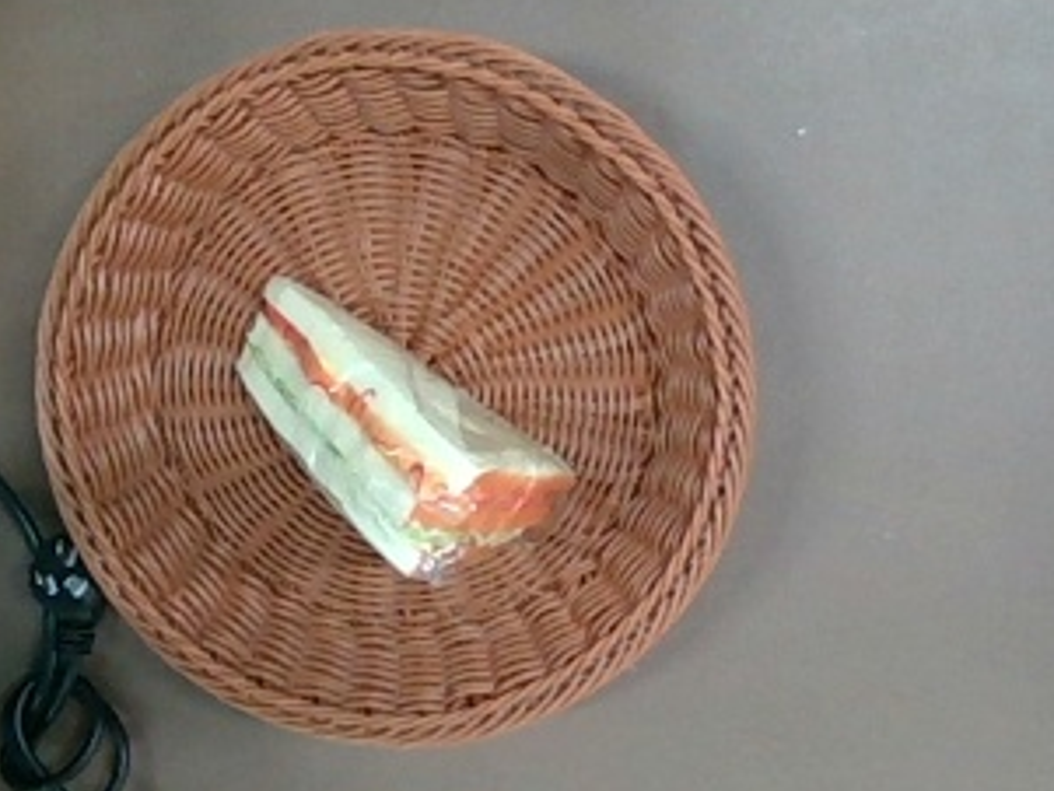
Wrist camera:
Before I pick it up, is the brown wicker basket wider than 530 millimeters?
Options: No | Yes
No
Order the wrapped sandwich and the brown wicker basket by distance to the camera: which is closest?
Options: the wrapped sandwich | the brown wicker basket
the wrapped sandwich
